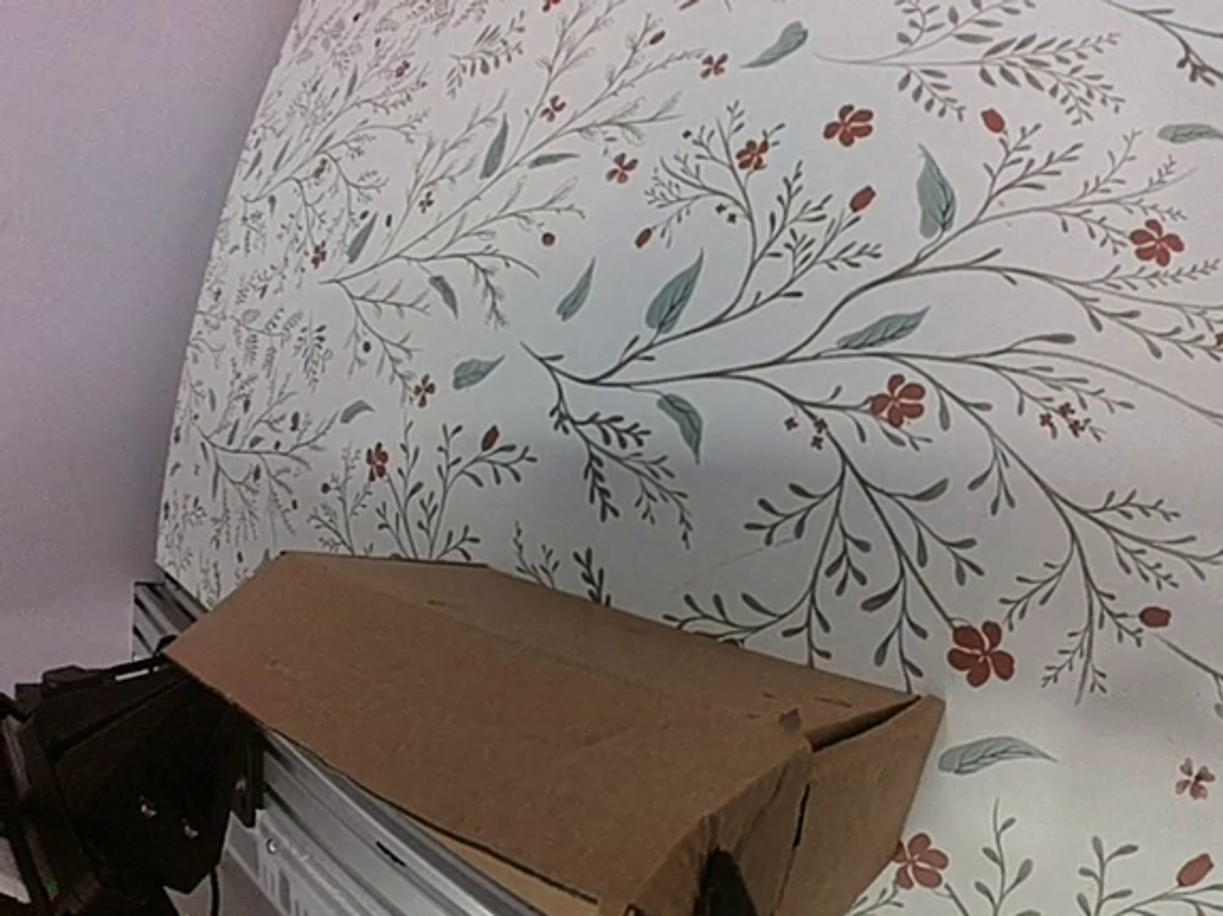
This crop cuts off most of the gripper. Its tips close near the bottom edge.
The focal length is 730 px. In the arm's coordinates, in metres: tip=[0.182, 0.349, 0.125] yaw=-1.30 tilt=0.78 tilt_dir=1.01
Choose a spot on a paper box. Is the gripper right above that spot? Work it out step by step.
Paper box: pixel (514, 714)
Going straight down, the gripper lands at: (782, 826)
Gap right in the image: about -0.038 m
Gap up in the image: about 0.020 m
Image right, in the arm's axes = (cos(yaw), sin(yaw)) = (cos(-1.30), sin(-1.30)) = (0.267, -0.964)
Image up, in the arm's axes = (-sin(yaw), cos(yaw)) = (0.964, 0.267)
Move = gap right * image right + gap up * image up = -0.038 * (0.267, -0.964) + 0.020 * (0.964, 0.267) = (0.009, 0.042) m
New position = tip + move = (0.182, 0.349) + (0.009, 0.042) = (0.191, 0.391) m
Distance to move = sqrt(0.009^2 + 0.042^2) = 0.043 m
Lined up (within 0.02 m)? 0.043 >= 0.02, so no
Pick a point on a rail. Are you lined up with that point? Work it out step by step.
Rail: pixel (408, 863)
Going straight down, the gripper lands at: (782, 826)
Gap right in the image: about -0.235 m
Gap up in the image: about -0.090 m
Image right, in the arm's axes = (cos(yaw), sin(yaw)) = (cos(-1.30), sin(-1.30)) = (0.267, -0.964)
Image up, in the arm's axes = (-sin(yaw), cos(yaw)) = (0.964, 0.267)
Move = gap right * image right + gap up * image up = -0.235 * (0.267, -0.964) + (-0.090) * (0.964, 0.267) = (-0.150, 0.203) m
New position = tip + move = (0.182, 0.349) + (-0.150, 0.203) = (0.032, 0.552) m
Distance to move = sqrt((-0.150)^2 + 0.203^2) = 0.252 m
Lined up (within 0.02 m)? 0.252 >= 0.02, so no
